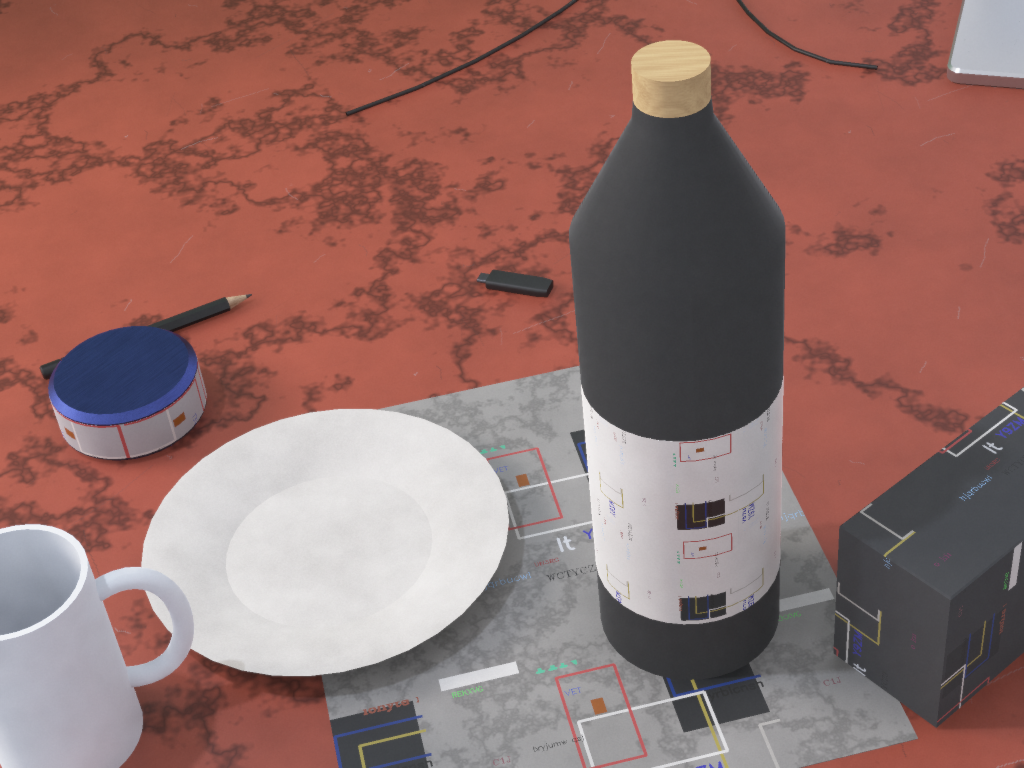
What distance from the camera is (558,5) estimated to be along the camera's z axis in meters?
1.33

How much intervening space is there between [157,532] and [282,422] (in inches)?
3.88

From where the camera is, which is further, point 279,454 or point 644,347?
point 279,454

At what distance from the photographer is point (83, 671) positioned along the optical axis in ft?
2.56

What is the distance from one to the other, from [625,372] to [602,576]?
0.15 meters

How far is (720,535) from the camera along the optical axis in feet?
2.53

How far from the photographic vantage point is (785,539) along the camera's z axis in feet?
2.94

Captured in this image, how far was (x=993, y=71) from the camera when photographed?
3.901ft

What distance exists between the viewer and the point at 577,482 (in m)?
0.94

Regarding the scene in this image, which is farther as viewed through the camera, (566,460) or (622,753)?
(566,460)

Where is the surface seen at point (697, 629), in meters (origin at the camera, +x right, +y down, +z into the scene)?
(0.086, 0.113, 0.809)

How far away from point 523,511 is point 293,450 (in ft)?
0.44

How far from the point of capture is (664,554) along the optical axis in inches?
30.65

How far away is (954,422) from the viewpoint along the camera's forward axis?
0.95 m

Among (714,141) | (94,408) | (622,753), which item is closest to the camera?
(714,141)

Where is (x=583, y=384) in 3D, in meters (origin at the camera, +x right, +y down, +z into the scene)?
(0.031, 0.000, 0.755)

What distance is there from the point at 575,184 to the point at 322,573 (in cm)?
36.8
